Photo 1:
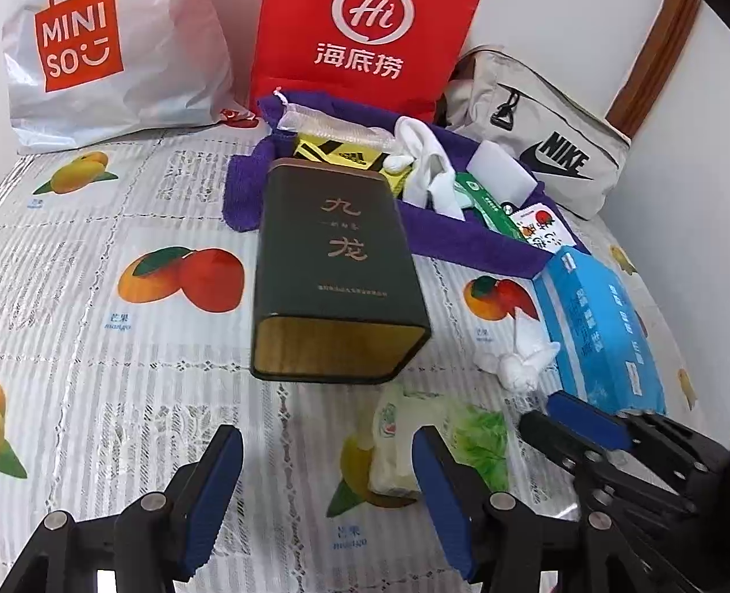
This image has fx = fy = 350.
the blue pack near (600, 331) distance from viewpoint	9.1 inches
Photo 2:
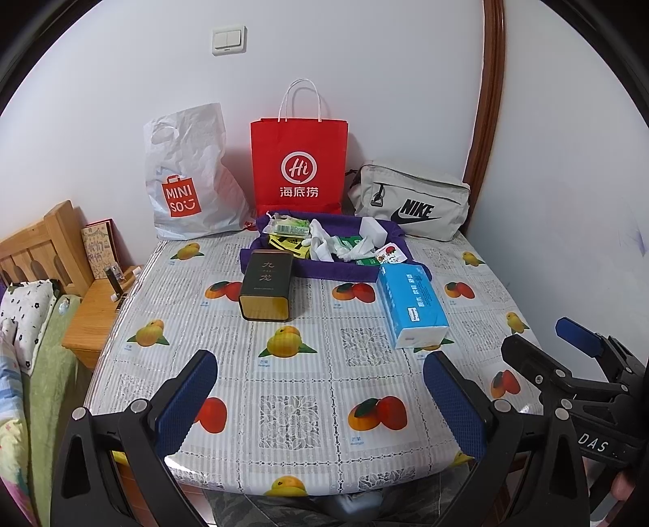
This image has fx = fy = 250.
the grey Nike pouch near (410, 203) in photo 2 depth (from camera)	23.9 inches
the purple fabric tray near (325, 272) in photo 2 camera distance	19.3 inches
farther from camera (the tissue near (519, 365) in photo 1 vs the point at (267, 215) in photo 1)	The tissue near (519, 365) in photo 1
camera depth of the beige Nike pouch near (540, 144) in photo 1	16.6 inches
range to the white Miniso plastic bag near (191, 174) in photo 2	17.5 inches
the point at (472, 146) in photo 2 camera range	25.9 inches
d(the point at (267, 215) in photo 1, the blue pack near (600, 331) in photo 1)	9.8 inches
